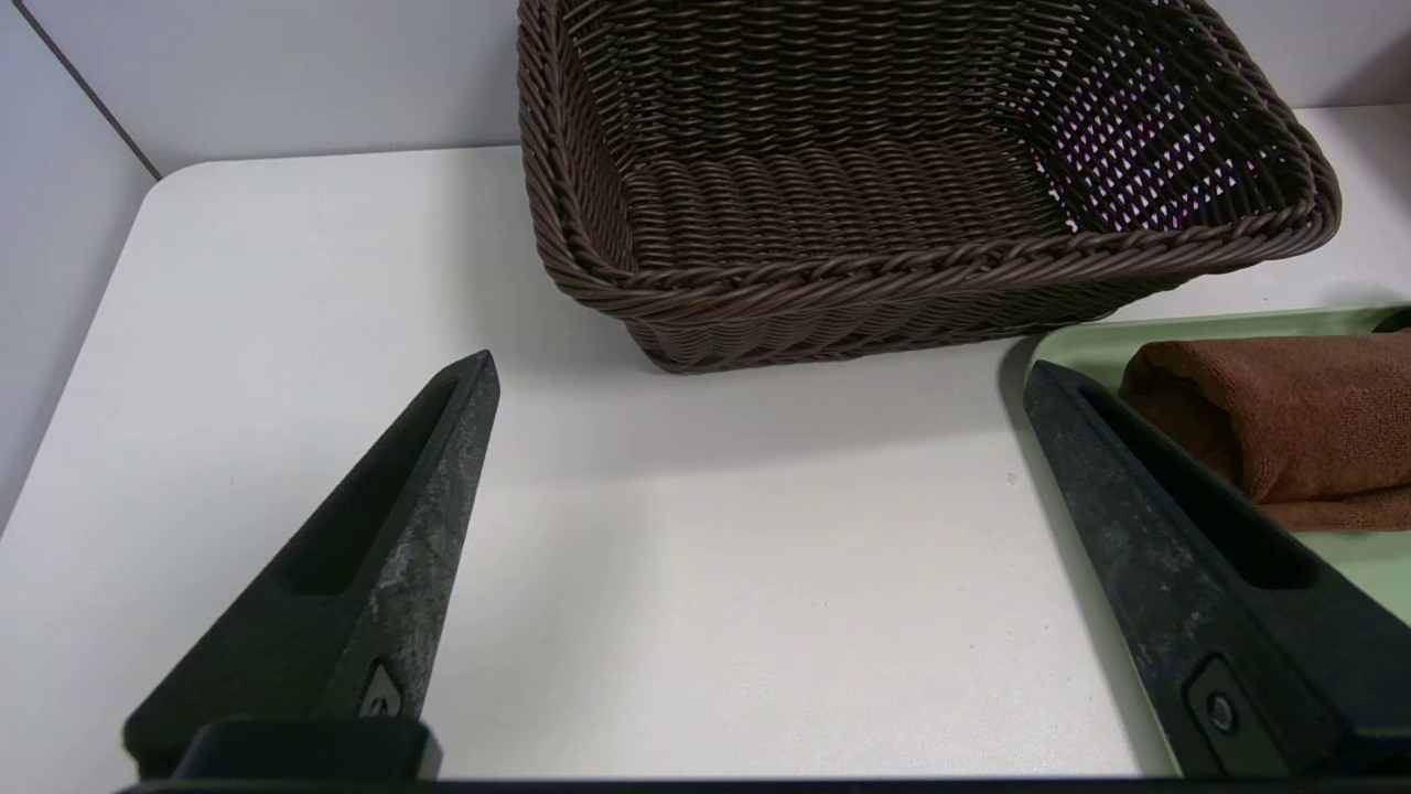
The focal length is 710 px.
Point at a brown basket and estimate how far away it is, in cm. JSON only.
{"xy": [882, 277], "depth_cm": 22.9}
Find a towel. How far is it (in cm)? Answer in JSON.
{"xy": [1290, 430], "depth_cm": 25.1}
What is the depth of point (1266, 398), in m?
0.26
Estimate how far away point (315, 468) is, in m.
0.30
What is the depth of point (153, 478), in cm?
29.2
